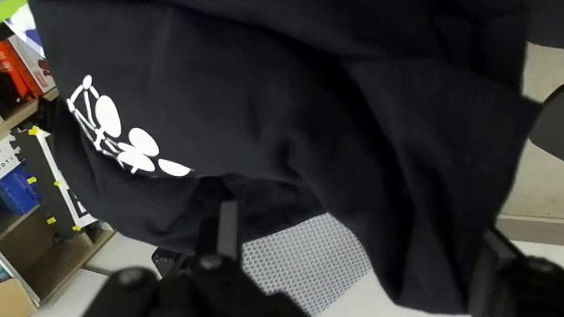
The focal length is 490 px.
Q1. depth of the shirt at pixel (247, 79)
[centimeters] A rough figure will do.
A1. 16

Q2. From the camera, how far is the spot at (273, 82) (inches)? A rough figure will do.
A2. 6

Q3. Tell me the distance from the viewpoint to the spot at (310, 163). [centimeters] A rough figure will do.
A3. 16

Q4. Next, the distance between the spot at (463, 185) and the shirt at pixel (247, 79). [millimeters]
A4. 75

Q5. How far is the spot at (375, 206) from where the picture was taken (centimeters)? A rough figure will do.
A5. 16

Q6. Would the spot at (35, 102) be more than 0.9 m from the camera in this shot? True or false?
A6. True

